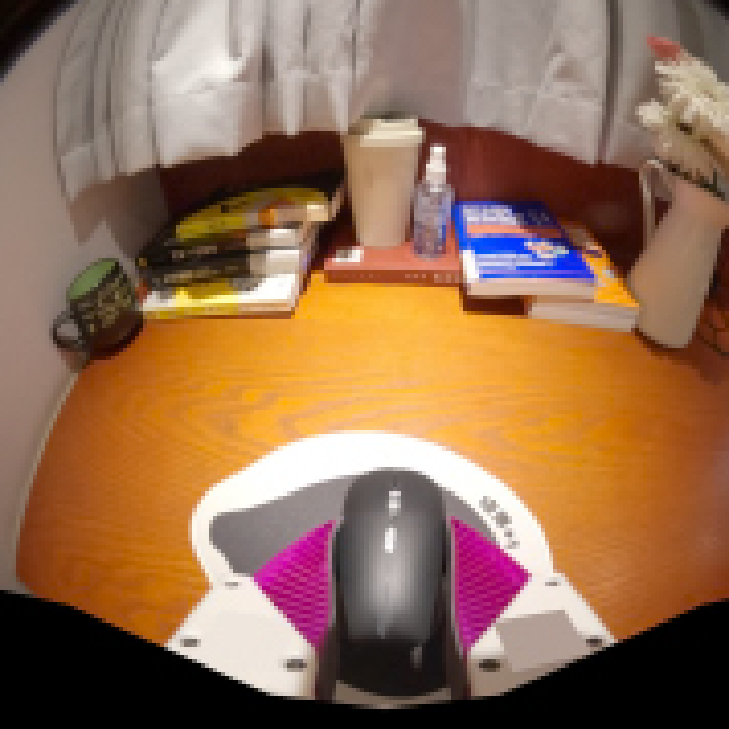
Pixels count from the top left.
**Find out if point 673,296 is farther than 710 millimetres from the camera
Write 1 for yes and 0 for no.**
0

**Could you tell me how far apart point 276,468 and point 145,321 really are? Reply in plain English.**
Best guess: 302 millimetres.

**Roughly how much farther back than point 640,272 is point 145,321? Reply in plain English.**
Roughly 73 millimetres farther from the camera.

**Say the depth of point 276,468. Reply in plain English.**
The depth is 267 millimetres.

**What is the true 3D distance from point 673,296 to point 640,272? Reply in plain English.**
Around 57 millimetres.

**Estimate how far from the lens point 567,301 is. Reply in plain English.**
I'd say 348 millimetres.

